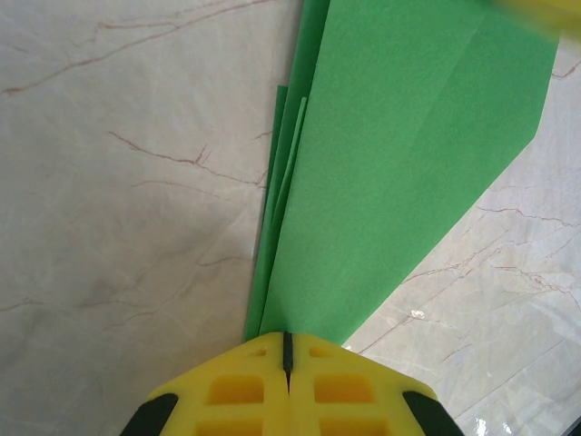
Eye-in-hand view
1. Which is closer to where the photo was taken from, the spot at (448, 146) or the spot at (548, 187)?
spot at (448, 146)
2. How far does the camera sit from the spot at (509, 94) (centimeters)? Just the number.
11.6
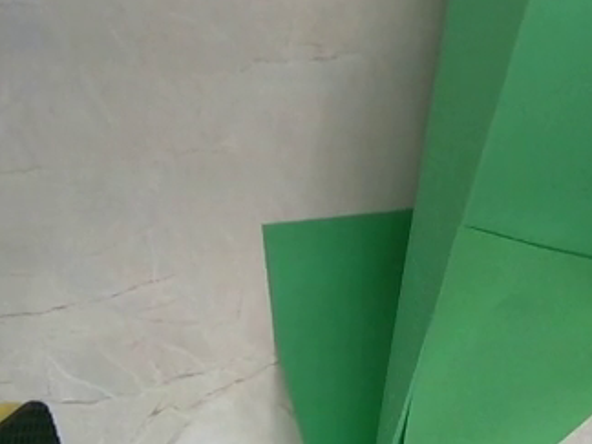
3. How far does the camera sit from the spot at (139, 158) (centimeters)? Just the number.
19.4
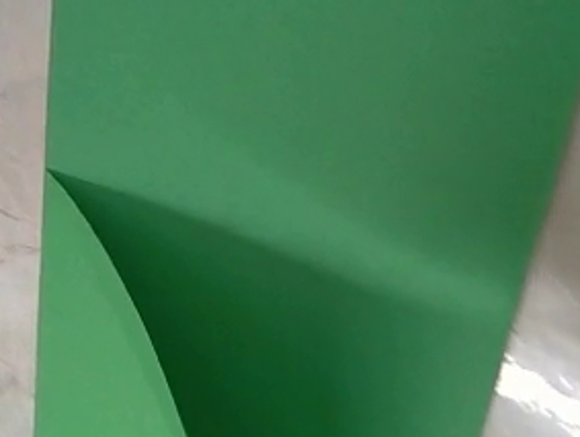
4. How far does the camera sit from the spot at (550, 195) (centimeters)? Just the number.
10.8
